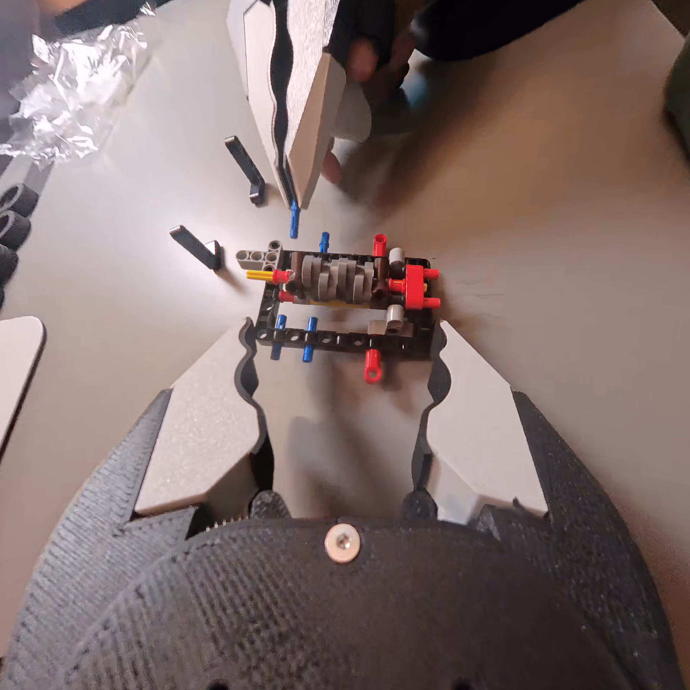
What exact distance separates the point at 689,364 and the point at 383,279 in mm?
131

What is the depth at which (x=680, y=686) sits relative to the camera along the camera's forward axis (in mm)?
39

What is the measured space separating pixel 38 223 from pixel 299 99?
0.35m

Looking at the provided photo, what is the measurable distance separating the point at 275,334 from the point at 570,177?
7.24 inches

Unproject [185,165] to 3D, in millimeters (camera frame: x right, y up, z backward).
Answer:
(-149, 168, -271)

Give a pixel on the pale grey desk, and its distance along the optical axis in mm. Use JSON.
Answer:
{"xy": [523, 224], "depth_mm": 160}

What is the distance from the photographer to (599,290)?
13.8 cm

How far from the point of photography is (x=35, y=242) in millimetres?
298

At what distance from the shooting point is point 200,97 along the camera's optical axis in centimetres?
30.7

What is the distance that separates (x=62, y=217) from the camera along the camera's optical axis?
0.30m

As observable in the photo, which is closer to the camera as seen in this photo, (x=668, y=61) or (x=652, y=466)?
(x=652, y=466)

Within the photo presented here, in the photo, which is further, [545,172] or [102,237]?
[102,237]

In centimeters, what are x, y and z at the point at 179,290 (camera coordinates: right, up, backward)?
(-12.4, 4.1, -21.7)

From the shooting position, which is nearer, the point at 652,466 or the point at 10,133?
the point at 652,466

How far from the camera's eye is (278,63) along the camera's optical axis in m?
0.15

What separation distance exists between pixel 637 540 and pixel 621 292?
0.337 feet

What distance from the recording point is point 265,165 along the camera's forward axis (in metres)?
0.24

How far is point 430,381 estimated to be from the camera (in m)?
0.11
